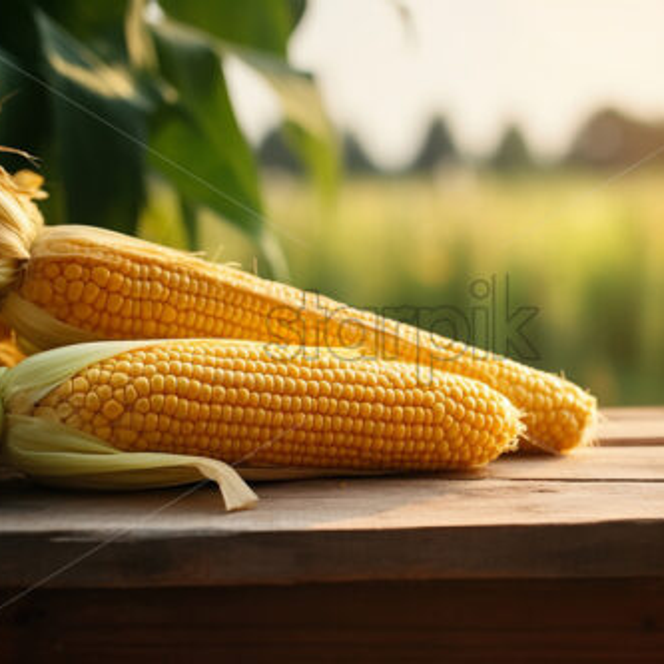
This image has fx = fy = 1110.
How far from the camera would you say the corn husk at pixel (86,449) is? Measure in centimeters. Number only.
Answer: 32.4
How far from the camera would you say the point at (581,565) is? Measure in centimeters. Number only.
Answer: 29.1
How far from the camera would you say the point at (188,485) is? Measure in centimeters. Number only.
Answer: 33.1
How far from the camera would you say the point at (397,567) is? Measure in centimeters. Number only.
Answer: 28.8
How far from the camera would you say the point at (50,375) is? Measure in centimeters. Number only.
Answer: 33.1
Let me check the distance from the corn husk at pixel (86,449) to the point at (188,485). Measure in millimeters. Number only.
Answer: 31
